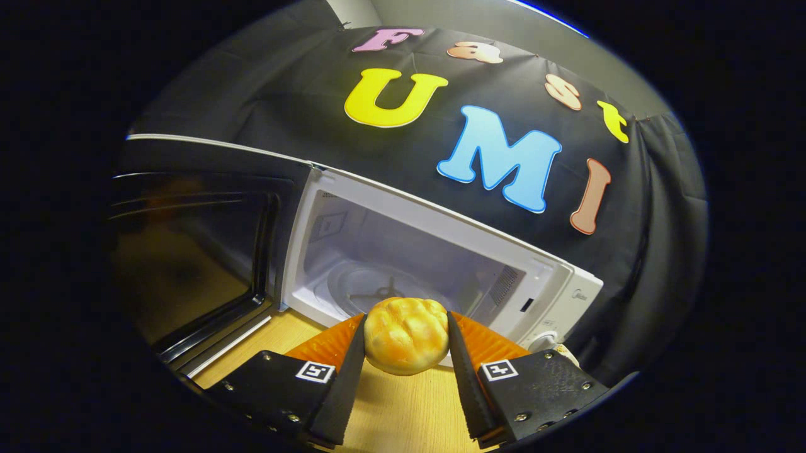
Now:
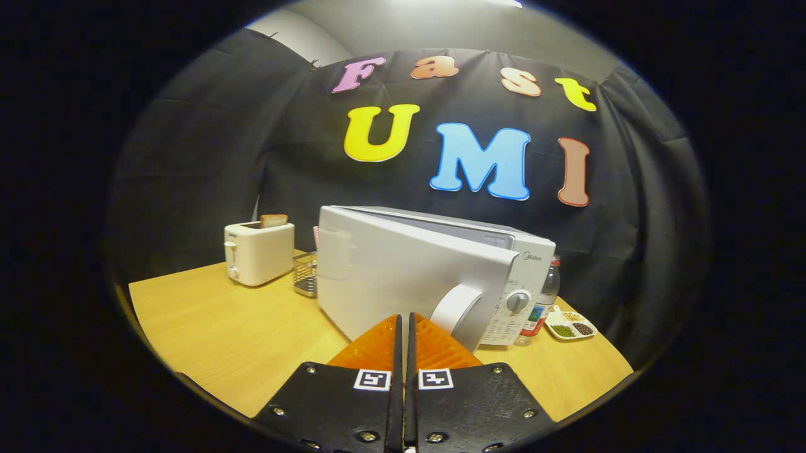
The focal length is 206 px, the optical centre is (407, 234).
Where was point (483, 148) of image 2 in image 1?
[510, 145]
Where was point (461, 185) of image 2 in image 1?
[473, 178]
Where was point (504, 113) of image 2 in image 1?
[540, 116]
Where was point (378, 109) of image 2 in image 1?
[398, 74]
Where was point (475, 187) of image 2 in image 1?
[488, 185]
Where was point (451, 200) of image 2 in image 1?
[457, 192]
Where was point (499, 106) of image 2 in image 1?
[535, 107]
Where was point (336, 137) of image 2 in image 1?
[339, 93]
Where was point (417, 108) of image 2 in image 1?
[444, 82]
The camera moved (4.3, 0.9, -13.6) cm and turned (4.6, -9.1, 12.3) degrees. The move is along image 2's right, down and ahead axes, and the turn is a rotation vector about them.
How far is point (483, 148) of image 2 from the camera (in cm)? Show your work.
Match in image 1: (510, 145)
Lens distortion: too large to triangulate
Depth ≈ 58.4 cm
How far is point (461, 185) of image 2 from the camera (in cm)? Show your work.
Match in image 1: (473, 178)
Lens distortion: too large to triangulate
Depth ≈ 61.7 cm
